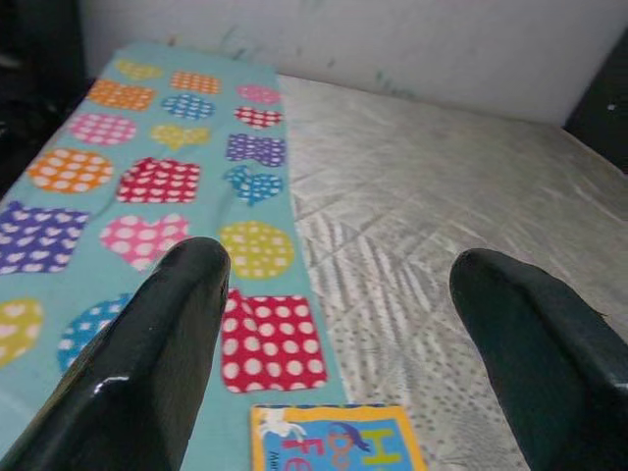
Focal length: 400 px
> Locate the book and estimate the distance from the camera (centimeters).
(339, 439), 43.2 cm
